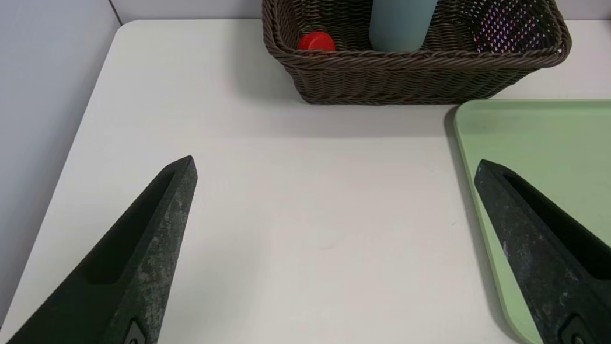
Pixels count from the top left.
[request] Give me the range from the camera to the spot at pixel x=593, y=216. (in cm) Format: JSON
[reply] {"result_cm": 36.6}
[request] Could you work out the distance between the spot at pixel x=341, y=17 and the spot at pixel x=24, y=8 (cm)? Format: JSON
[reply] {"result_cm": 35.4}
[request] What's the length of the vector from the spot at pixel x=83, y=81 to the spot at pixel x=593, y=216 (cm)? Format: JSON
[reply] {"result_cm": 59.3}
